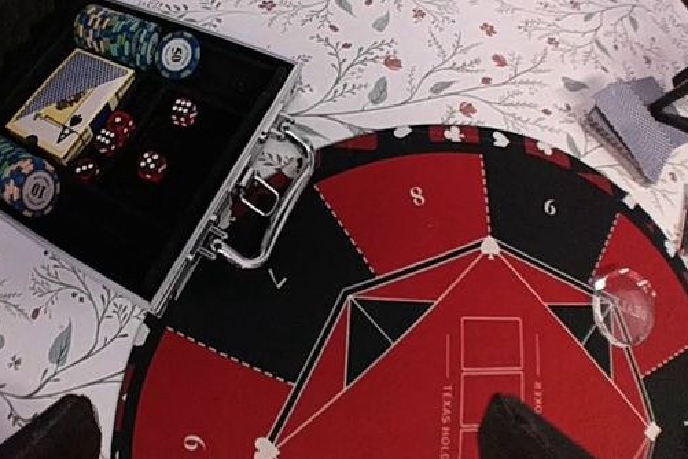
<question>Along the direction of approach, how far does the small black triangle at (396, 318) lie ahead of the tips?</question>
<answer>I'd say 0.162 meters.</answer>
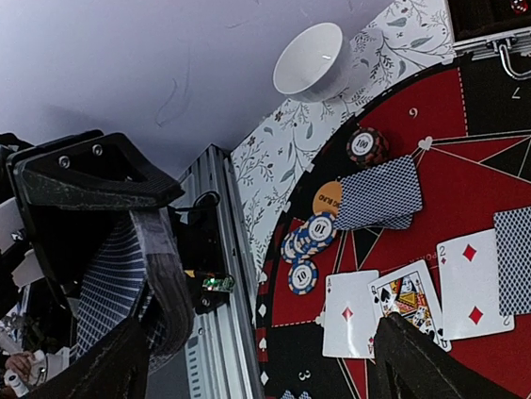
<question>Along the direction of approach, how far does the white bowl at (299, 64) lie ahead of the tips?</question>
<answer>I'd say 0.399 meters.</answer>
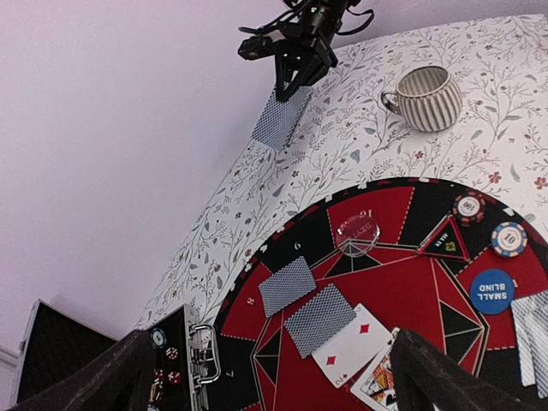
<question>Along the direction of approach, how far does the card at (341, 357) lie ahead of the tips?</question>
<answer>I'd say 0.123 meters.</answer>
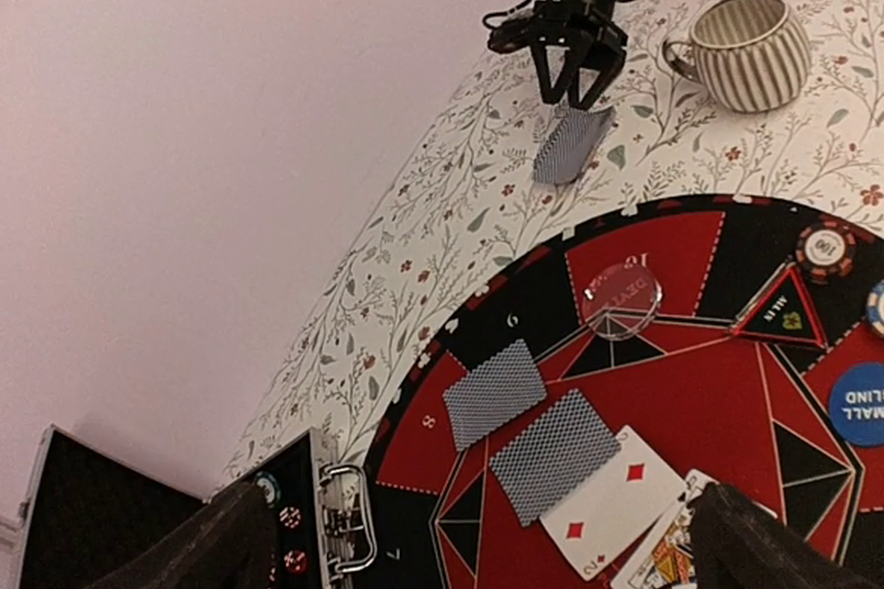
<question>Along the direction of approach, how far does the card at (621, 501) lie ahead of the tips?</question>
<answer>I'd say 0.127 meters.</answer>
